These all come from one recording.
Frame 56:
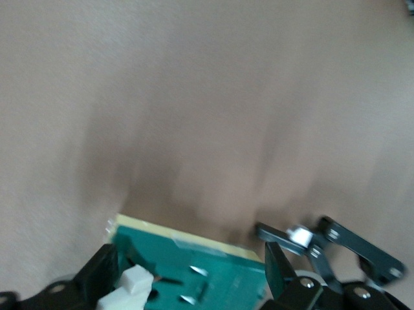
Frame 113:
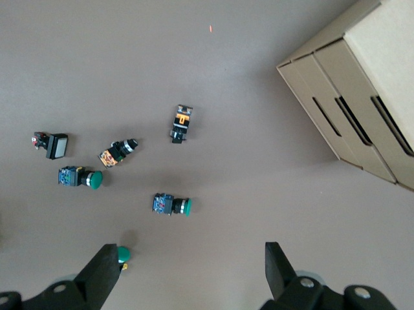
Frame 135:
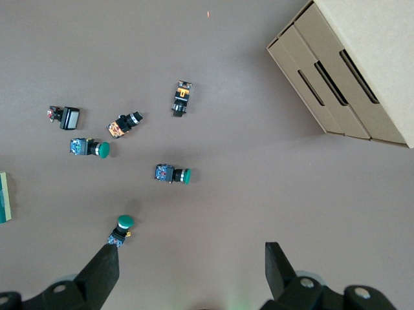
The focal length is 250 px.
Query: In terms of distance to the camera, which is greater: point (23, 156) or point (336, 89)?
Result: point (23, 156)
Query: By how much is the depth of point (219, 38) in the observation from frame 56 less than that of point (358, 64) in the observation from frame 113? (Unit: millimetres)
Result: 89 millimeters
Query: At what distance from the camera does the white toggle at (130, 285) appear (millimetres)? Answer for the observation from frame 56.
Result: 118 millimeters
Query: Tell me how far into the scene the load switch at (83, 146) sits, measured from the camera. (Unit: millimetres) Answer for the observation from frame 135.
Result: 555 millimeters
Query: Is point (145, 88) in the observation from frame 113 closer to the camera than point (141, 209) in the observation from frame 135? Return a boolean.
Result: true
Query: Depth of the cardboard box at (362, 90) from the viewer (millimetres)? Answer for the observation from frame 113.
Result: 285 millimeters
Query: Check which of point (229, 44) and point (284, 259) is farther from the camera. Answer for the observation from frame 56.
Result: point (229, 44)
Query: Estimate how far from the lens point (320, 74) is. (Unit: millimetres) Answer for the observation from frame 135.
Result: 420 millimeters
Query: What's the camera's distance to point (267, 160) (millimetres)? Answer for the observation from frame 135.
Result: 598 millimeters
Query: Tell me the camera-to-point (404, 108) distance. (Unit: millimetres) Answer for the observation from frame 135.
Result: 328 millimeters
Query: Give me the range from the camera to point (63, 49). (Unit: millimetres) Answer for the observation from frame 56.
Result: 145 millimeters
